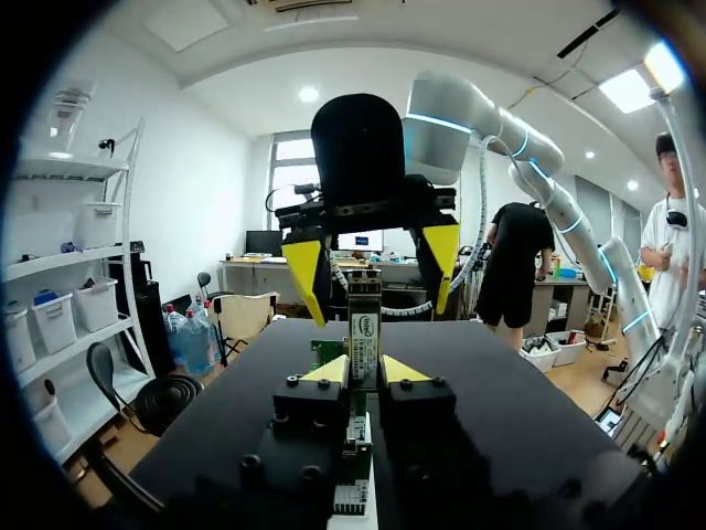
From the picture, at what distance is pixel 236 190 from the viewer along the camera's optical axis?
9.036ft

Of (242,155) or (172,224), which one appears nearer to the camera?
(172,224)

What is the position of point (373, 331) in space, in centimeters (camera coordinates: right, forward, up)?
(0.5, 11.8, -3.2)

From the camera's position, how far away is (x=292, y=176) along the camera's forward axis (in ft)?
10.353

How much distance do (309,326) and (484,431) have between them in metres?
0.551

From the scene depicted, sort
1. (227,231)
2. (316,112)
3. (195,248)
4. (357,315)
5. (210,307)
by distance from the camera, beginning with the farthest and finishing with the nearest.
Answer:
(227,231), (316,112), (195,248), (210,307), (357,315)

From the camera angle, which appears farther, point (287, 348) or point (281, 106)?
point (281, 106)

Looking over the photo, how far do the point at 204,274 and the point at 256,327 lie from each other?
119.9 cm

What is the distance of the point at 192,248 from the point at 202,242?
0.180 meters

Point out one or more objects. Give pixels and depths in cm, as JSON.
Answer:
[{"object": "optical module", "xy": [363, 324], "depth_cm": 11.8}]

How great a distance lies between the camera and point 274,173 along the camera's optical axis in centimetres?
315.6

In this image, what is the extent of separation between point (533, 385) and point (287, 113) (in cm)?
323.5

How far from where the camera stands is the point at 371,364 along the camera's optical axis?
11.7 centimetres

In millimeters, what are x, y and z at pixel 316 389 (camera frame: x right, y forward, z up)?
(-19, 82, -47)

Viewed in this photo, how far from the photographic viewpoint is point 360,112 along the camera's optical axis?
0.141 metres

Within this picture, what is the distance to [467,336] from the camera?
60.7 cm

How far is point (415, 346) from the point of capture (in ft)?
1.841

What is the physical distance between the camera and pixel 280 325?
0.667 meters
